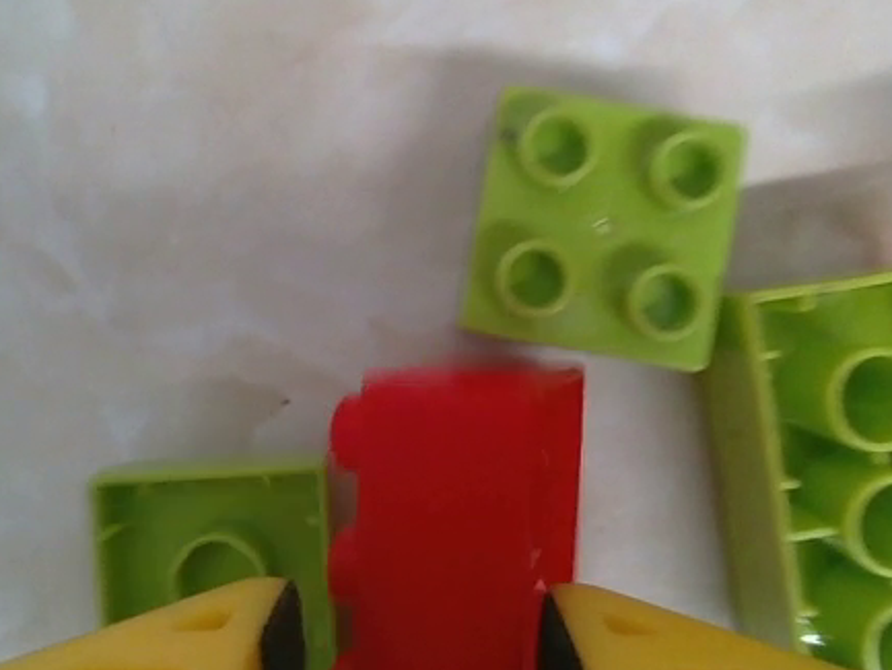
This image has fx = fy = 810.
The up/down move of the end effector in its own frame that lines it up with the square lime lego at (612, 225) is 4 cm up.
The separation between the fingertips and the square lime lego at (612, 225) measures 5 cm.
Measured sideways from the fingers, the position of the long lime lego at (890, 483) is 6 cm right.
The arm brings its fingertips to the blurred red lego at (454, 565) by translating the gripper 0 cm right, 2 cm up and 1 cm back.
